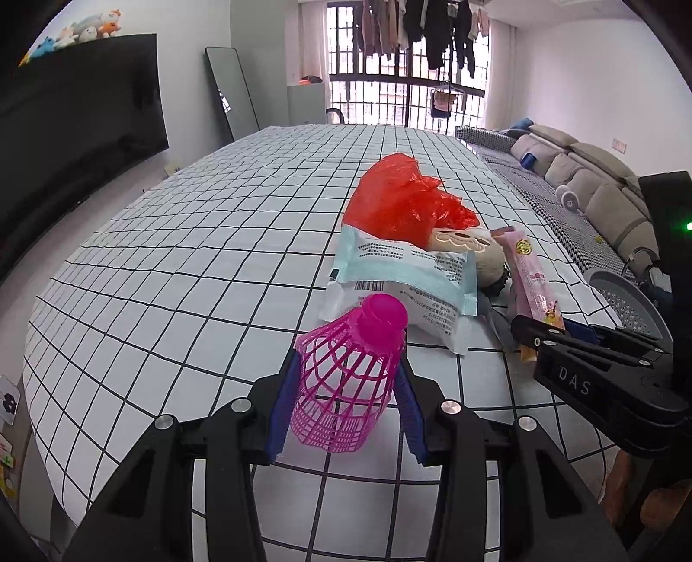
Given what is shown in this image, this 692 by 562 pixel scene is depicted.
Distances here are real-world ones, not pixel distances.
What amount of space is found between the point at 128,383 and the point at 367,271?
0.671 feet

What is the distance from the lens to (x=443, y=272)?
16.9 centimetres

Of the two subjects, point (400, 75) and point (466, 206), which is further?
point (400, 75)

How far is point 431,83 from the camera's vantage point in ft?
9.243

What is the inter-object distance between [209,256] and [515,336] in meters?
0.295

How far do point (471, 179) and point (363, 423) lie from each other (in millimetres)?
498

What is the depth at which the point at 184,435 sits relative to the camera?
0.205 feet

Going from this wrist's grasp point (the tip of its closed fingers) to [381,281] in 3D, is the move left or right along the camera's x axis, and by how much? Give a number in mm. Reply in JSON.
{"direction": "right", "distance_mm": 22}

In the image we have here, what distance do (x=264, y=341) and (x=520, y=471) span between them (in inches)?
6.80

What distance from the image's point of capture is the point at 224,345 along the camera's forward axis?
0.584 feet

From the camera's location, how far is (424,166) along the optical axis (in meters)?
0.498

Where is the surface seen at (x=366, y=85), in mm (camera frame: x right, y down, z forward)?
(287, -2957, 3000)

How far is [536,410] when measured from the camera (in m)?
0.133

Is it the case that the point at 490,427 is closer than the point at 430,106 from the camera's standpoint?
Yes

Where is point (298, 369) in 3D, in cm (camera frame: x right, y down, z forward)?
(-2.0, 3.3, 10.6)

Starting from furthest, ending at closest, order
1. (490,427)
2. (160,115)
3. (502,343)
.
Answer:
(160,115), (502,343), (490,427)

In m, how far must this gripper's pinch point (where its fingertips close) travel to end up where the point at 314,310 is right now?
0.081

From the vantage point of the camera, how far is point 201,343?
179 millimetres

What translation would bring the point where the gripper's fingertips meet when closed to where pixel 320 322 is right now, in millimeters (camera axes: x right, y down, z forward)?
(-19, -10, 65)

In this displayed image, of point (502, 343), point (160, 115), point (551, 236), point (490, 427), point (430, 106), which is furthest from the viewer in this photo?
point (430, 106)

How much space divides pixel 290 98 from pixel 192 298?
236.1cm

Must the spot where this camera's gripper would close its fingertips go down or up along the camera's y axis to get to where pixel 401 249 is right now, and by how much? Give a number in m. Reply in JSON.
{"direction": "up", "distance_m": 0.062}

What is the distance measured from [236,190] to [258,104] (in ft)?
7.008

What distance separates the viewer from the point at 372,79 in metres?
2.898

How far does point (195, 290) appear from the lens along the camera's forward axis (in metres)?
0.222

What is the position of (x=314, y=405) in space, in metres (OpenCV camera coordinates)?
(-0.017, 0.061, 0.129)

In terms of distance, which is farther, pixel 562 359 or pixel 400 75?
pixel 400 75
